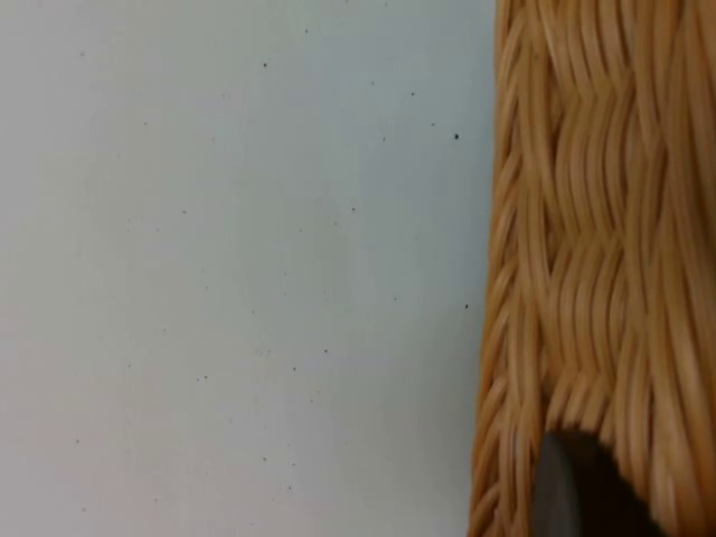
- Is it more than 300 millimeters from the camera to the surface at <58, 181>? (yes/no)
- no
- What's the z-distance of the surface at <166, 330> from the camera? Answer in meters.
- 0.224 meters.
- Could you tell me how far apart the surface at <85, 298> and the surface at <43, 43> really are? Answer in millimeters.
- Around 78 millimeters.
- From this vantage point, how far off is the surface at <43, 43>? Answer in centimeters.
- Roughly 20.8 centimeters from the viewpoint.
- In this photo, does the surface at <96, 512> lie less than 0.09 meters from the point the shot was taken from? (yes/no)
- no
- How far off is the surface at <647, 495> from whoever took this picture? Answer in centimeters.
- 9.5 centimeters from the camera.
